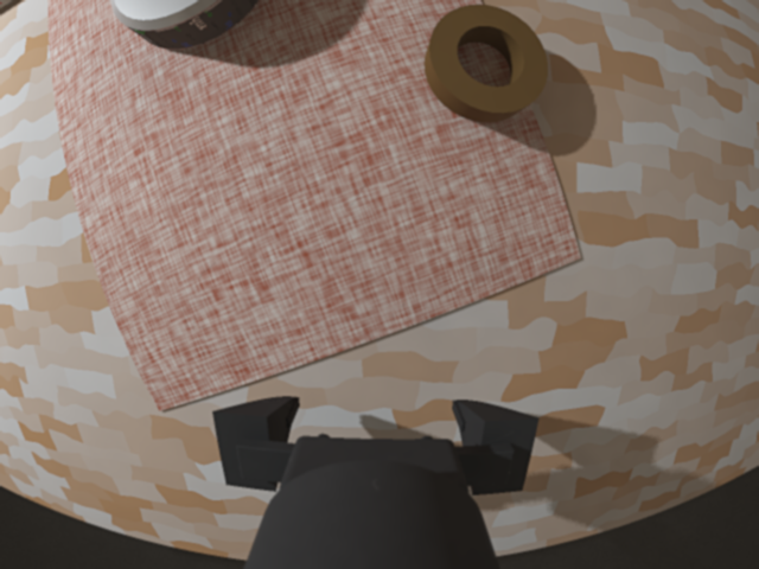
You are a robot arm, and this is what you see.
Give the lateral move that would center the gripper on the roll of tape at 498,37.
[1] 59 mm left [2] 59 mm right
2
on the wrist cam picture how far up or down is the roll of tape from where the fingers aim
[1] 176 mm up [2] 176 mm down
1
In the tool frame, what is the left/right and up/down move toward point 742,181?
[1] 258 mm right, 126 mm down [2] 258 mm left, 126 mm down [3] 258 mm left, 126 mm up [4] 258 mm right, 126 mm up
4
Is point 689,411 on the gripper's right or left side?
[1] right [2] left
1
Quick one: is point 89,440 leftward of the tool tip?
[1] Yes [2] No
1
